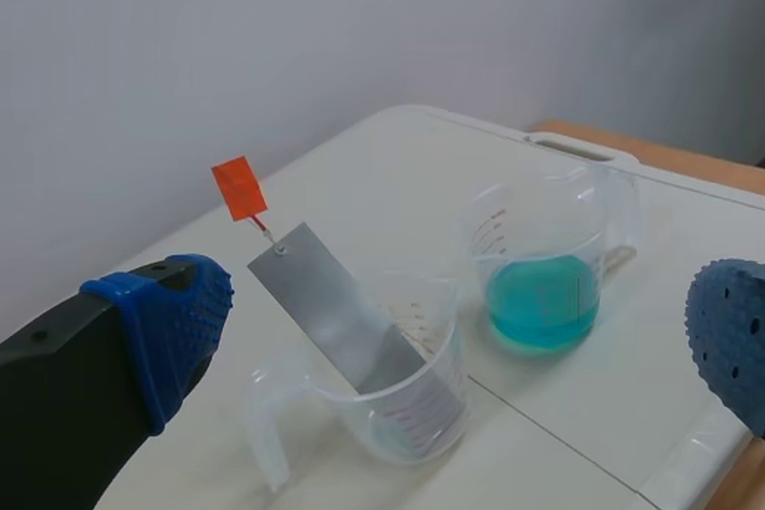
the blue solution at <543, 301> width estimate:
73 mm
